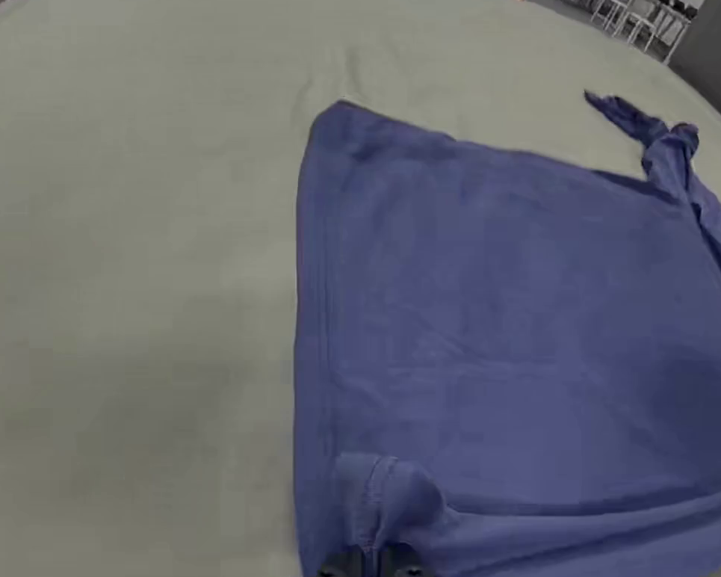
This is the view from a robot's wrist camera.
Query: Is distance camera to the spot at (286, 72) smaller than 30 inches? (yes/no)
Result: Yes.
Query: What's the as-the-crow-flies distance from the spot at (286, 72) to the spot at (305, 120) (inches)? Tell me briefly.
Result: About 3.9 inches.
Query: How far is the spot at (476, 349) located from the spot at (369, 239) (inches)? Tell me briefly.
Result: ~3.8 inches
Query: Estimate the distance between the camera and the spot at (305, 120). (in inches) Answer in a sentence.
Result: I'd say 13.4 inches.
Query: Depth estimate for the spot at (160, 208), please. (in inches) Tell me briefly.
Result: 10.0 inches or so.
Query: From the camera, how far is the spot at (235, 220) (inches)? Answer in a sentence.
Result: It's about 10.1 inches away.
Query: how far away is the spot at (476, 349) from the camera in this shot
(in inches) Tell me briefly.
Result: Maybe 8.1 inches.
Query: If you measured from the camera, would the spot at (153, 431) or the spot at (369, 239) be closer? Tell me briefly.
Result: The spot at (153, 431), it seems.
